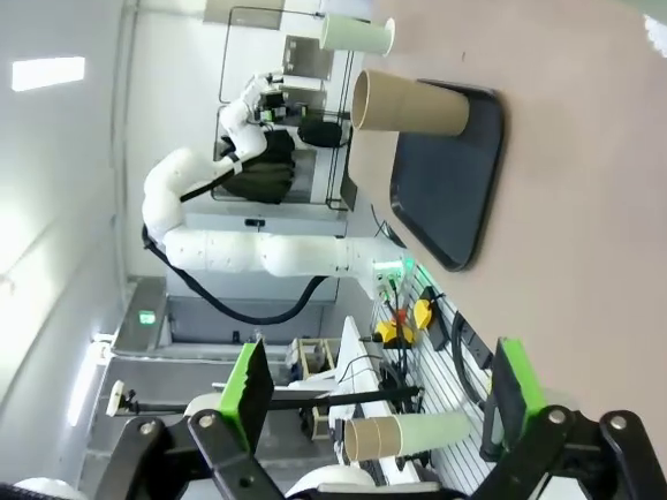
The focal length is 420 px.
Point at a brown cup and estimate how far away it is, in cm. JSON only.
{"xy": [389, 103], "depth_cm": 53.3}
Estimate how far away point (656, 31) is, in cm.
26.9
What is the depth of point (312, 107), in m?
4.282
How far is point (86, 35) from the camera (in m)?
2.539
